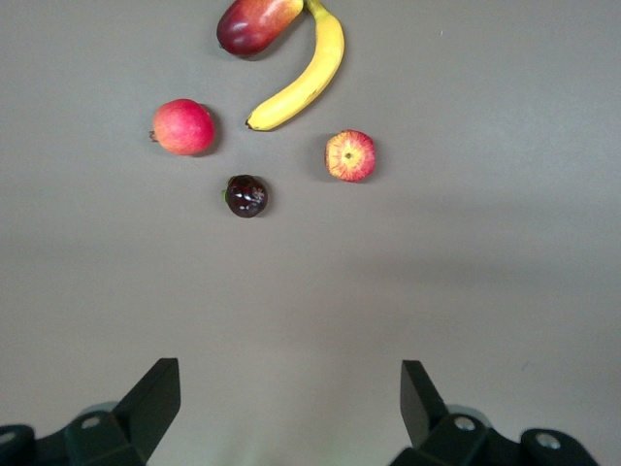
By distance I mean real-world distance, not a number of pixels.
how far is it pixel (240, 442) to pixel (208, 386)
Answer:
5 inches.
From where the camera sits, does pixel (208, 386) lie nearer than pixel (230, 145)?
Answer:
No.
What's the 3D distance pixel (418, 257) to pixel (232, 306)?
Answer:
12 inches.
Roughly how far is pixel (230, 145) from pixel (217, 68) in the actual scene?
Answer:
4 inches.
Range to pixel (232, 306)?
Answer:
24 inches.
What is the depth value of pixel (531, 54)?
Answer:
20 inches.
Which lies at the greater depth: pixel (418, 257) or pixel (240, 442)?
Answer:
Pixel (240, 442).
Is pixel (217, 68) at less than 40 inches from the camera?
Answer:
Yes.
